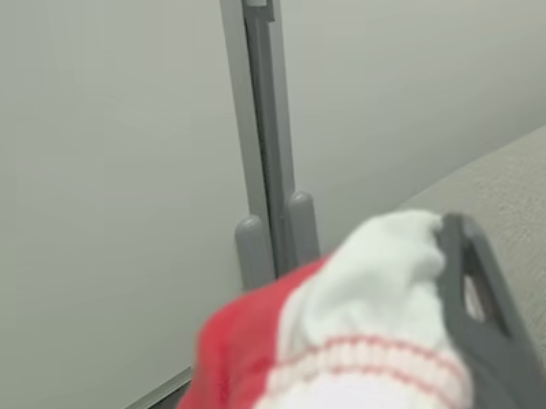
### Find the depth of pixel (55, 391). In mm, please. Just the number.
765

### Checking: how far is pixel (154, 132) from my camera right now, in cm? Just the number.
73.2

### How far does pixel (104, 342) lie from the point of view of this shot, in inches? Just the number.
30.7

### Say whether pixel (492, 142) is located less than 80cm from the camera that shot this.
no

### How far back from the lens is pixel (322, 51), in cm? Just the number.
82.8

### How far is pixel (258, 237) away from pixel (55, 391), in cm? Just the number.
27.1

